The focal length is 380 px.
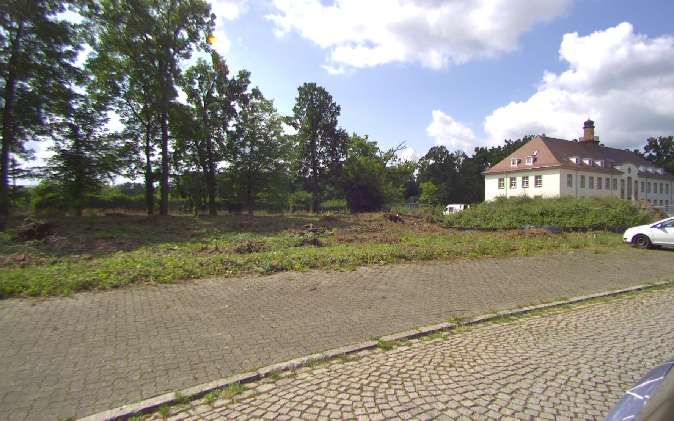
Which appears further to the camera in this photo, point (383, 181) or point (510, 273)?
point (383, 181)

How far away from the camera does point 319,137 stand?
66.1 metres

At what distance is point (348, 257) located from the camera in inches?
410

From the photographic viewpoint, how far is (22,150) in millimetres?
31822

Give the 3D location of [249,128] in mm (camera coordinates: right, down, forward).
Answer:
(-10818, -9727, 46368)

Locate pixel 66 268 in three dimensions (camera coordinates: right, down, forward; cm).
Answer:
(-535, 110, 745)

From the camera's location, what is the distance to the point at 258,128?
157ft

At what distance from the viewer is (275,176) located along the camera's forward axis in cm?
4723

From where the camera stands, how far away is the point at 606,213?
26.1m

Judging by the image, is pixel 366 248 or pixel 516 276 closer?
pixel 516 276

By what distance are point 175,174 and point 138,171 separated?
3795 millimetres

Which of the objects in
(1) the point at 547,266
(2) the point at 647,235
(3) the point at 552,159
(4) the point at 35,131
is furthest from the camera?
(3) the point at 552,159

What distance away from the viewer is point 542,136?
7522 centimetres

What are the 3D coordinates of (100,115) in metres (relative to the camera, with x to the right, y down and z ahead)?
(-21.97, -8.50, 34.86)

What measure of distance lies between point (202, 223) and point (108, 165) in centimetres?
1762

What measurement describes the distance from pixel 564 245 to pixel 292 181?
50394 millimetres

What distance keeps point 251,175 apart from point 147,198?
12159 millimetres

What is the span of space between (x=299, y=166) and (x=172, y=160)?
23478 millimetres

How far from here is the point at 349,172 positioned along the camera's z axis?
67.3 meters

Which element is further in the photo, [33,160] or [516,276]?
[33,160]

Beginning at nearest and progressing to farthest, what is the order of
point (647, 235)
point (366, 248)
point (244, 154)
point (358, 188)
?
1. point (366, 248)
2. point (647, 235)
3. point (244, 154)
4. point (358, 188)

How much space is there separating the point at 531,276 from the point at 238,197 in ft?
147

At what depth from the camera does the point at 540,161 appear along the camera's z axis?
233 feet
